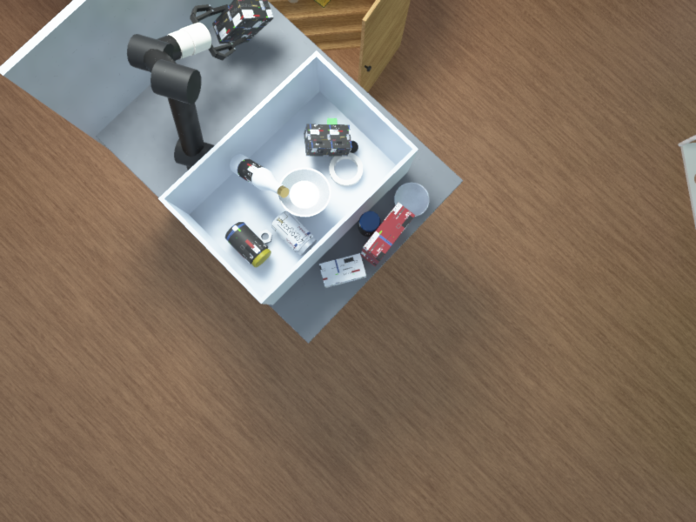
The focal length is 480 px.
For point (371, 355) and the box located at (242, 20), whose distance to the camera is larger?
Farther: point (371, 355)
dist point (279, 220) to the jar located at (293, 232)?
0.06m or so.
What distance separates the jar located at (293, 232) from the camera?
The depth is 1.44m.
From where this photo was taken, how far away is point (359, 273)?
Its depth is about 1.43m.
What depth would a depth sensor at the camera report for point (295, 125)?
Roughly 1.55m.
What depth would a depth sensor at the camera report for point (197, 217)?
Its depth is about 1.51m.
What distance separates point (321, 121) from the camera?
Point (321, 121) sits about 1.55m away.
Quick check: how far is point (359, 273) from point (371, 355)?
About 1.02m apart.
